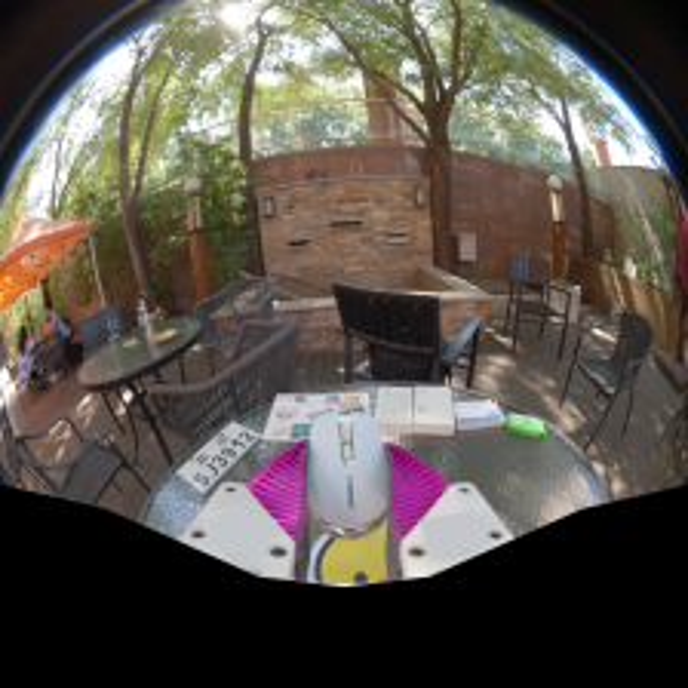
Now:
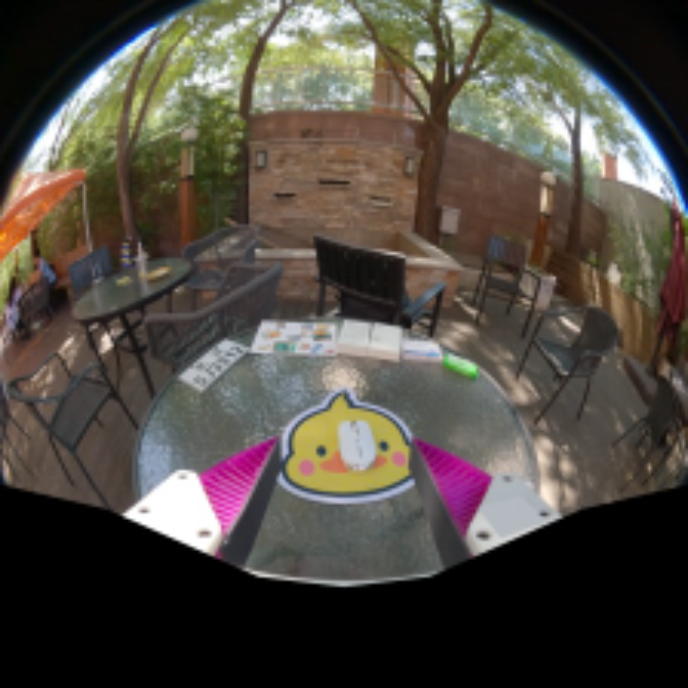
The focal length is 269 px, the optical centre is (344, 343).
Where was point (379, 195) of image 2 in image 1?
[393, 231]
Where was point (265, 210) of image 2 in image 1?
[281, 259]
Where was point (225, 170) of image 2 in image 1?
[234, 220]
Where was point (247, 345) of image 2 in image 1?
[258, 430]
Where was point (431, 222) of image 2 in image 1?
[449, 252]
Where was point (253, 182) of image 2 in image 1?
[264, 231]
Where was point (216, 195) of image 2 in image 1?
[228, 247]
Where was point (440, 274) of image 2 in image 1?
[469, 307]
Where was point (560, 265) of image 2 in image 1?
[580, 272]
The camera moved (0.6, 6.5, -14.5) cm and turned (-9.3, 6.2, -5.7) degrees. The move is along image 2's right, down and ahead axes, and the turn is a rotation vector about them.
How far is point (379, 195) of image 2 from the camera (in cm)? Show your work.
Same point in image 1: (393, 231)
Lens distortion: too large to triangulate
Estimated depth ≈ 362.2 cm
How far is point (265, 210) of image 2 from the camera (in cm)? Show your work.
Same point in image 1: (281, 259)
Lens distortion: too large to triangulate
Estimated depth ≈ 363.6 cm
